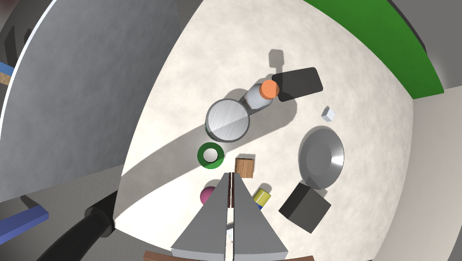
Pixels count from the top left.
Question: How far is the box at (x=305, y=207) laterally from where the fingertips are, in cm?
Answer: Right: 17.2 cm.

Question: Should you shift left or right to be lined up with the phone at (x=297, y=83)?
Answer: Right.

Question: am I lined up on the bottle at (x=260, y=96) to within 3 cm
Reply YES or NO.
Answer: NO.

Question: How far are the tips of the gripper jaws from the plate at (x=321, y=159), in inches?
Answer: Approx. 13.9 in.

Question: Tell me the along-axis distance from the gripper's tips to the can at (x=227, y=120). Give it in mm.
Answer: Approx. 121 mm.

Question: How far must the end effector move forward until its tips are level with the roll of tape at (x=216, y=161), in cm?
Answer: Approx. 17.5 cm.

